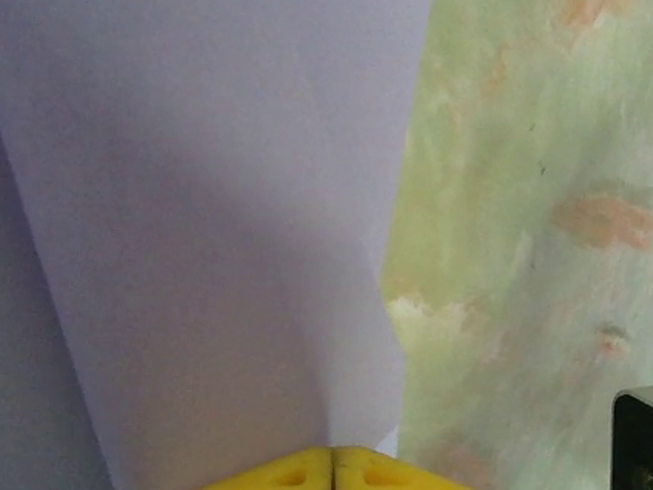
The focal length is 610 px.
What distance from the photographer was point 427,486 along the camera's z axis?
7.5 cm

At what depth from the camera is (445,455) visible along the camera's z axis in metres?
0.157

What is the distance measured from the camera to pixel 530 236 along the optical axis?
0.173 meters

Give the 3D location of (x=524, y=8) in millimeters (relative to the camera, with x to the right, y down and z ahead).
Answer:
(46, -55, 141)

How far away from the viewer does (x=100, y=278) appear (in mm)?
69

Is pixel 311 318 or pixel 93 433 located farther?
pixel 311 318

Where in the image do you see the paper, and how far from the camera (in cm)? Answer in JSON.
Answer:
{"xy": [190, 187], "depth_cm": 7.4}

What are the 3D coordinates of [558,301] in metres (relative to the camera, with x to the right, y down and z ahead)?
(0.078, 0.019, 0.204)

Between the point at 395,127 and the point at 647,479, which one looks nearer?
the point at 395,127

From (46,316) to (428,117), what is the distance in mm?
80

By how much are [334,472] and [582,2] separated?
15.0 cm

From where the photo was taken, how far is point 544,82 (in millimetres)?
159

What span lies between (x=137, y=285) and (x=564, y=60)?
141 mm

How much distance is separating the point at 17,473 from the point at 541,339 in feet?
0.554

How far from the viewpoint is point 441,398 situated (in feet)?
0.484

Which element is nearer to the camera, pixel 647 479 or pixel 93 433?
pixel 93 433

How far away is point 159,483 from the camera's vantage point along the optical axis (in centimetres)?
7.8

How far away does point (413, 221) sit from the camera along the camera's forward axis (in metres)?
0.121
